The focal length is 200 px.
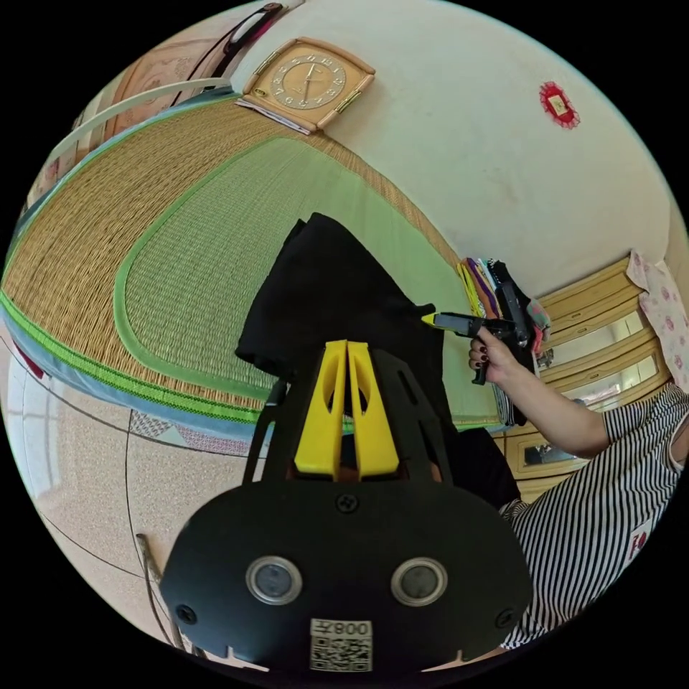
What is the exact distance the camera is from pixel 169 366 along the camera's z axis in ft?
0.598

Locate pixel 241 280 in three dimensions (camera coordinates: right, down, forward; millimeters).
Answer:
(-161, -110, 275)

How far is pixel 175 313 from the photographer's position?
199 mm

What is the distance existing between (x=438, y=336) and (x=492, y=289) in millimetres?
844

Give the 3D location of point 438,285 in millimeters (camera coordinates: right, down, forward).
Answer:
(398, -289, 799)

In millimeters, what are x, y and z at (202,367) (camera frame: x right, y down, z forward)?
(-175, 18, 209)

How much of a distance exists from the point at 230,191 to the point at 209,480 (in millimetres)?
1010

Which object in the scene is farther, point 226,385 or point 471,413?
point 471,413

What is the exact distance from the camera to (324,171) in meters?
0.533

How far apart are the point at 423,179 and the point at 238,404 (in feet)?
4.533

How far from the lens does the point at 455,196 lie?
3.040 ft

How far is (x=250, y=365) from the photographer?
9.89 inches

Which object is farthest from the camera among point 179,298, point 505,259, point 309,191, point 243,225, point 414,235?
point 505,259

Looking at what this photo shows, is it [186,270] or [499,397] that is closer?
[186,270]

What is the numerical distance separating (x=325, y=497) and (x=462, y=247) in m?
1.732

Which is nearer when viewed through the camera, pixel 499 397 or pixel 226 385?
pixel 226 385

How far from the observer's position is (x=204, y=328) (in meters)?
0.222

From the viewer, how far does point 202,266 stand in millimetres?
236

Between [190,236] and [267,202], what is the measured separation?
0.657 feet

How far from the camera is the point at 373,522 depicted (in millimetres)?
43

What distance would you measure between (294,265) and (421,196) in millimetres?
1226

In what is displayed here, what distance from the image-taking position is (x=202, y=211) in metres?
0.247

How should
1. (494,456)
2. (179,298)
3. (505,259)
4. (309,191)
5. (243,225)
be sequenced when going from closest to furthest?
(179,298)
(243,225)
(309,191)
(494,456)
(505,259)
